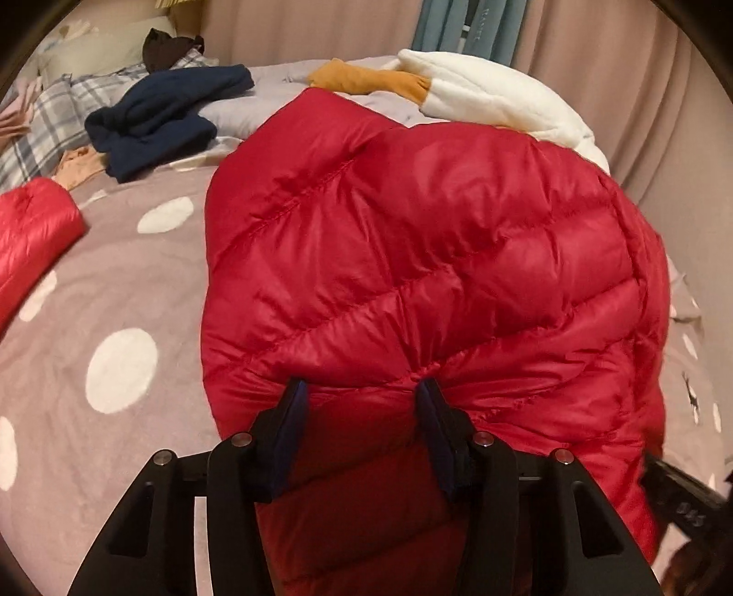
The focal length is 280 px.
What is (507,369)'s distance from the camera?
0.329 feet

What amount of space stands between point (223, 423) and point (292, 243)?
8.7 cm

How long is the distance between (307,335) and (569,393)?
0.375 feet

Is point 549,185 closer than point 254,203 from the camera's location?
Yes

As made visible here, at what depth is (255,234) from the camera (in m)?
0.115

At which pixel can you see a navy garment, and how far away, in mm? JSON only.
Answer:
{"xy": [161, 119], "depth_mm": 306}

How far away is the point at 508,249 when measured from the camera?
9.2 cm

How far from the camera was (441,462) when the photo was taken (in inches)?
2.99

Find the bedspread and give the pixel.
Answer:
[115,367]

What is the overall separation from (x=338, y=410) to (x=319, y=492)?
0.035m

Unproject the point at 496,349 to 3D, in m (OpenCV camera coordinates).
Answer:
(0.051, 0.014, 0.102)

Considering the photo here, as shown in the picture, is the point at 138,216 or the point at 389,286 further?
the point at 138,216

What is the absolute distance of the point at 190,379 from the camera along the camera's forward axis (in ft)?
0.488

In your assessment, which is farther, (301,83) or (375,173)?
(301,83)

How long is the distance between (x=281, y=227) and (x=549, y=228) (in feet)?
0.364

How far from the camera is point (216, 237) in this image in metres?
0.124

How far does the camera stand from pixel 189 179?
0.292 meters

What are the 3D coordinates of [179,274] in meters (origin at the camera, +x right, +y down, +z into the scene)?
(-0.155, -0.033, 0.198)

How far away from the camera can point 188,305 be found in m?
0.182
